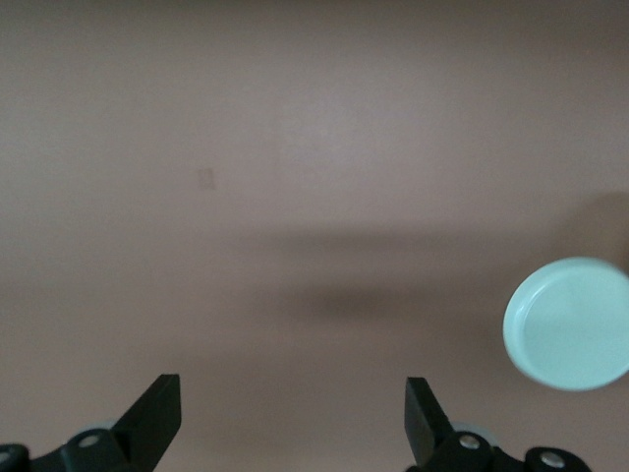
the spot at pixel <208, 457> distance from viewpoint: 23 in
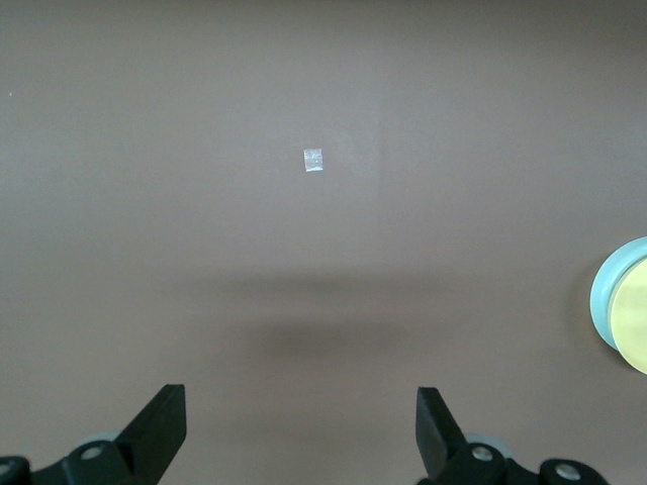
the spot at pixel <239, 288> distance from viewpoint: 22 in
